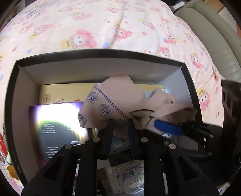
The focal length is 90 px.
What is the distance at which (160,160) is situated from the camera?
0.167 feet

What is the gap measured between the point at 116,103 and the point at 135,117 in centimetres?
3.9

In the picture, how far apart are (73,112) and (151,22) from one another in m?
0.529

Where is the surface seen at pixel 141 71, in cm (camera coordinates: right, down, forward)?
(3.8, -4.8, 15.5)

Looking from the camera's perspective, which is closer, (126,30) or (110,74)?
(110,74)

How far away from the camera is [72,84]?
14.9 centimetres

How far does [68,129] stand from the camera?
0.362ft

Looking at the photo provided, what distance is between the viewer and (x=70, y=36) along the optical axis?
190mm

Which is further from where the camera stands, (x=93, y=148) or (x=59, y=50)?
(x=59, y=50)

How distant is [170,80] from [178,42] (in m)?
0.319

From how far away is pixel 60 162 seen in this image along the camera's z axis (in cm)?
4.8

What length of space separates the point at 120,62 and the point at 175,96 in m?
0.147

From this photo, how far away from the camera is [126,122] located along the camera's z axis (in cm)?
12.7

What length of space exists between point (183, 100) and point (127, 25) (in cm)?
31.7

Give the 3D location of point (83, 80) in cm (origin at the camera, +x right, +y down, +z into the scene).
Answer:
(-6.4, -3.2, 15.3)

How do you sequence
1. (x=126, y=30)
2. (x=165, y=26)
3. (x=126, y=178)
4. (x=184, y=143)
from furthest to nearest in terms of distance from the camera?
(x=165, y=26), (x=126, y=30), (x=184, y=143), (x=126, y=178)

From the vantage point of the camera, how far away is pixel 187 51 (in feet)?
1.023

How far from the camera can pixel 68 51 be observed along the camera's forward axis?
0.083 m

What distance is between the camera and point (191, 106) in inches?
5.75

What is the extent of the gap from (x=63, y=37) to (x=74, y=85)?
0.561 feet

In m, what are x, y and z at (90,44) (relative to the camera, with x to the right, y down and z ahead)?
(-0.076, -0.143, 0.204)

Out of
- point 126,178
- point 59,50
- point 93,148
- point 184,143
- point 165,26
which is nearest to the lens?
point 93,148
